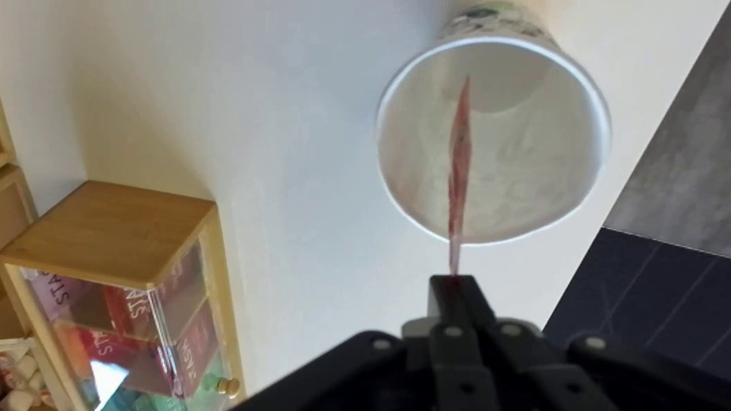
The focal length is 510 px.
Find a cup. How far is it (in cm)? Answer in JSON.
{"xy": [539, 153], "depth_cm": 24.2}
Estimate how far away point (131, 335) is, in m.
0.347
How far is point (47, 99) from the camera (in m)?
0.362
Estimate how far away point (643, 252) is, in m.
1.282
